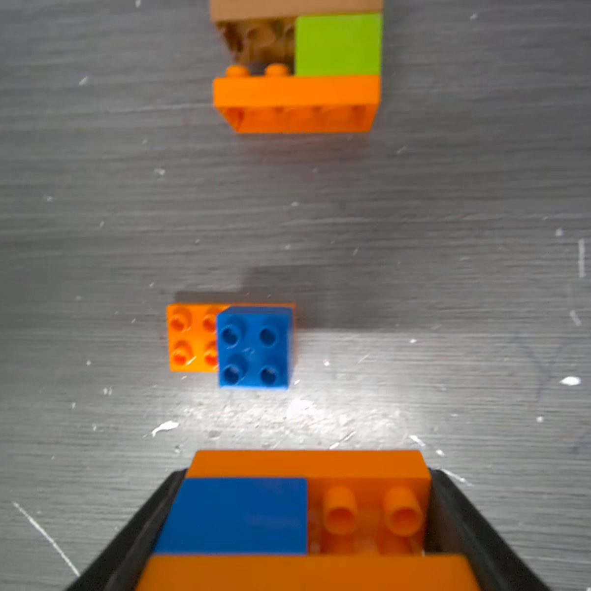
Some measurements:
Pushing a blind up over this picture from the bottom, which disappears first: the orange brick located at (440, 571) or the blue square brick located at (253, 339)?
the orange brick
Would the lime green brick located at (338, 44) need a longer hook than the orange brick located at (440, 571) to pull it in to the camera?
yes
If the orange brick located at (440, 571) were shoved to the left across the picture, would it head toward the middle or the edge?
the middle
If the photo were read like a map with north at the top, which of the blue square brick located at (253, 339) or the orange brick located at (440, 571) would be further north?
the blue square brick
If the arm slides the orange brick located at (440, 571) to the left in the image, does that move it away from or toward the lime green brick located at (338, 44)?
toward
